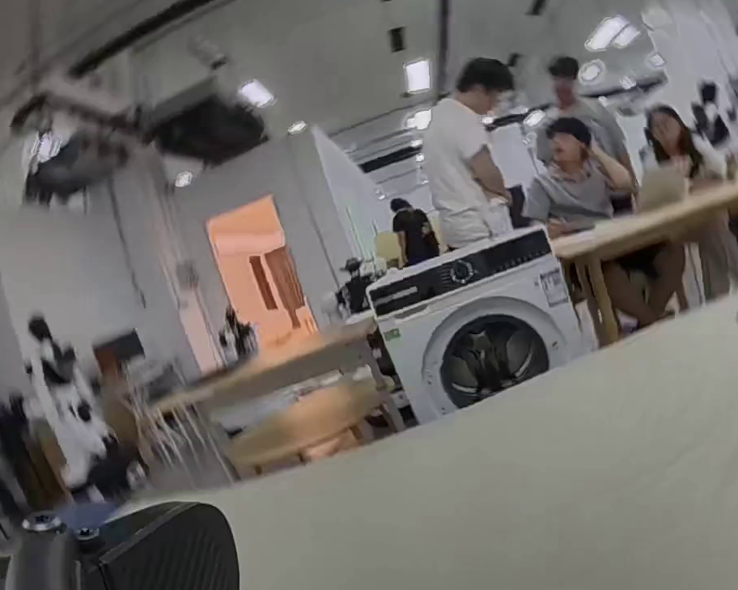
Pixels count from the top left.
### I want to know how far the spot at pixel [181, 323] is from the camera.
593.5 cm

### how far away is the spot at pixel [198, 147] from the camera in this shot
559.7 cm

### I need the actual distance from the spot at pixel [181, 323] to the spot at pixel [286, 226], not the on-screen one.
193.8 cm

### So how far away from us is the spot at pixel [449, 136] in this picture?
191.4 cm

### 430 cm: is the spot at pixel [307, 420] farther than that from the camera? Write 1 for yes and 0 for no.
0

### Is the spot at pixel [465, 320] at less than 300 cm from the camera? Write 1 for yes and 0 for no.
1

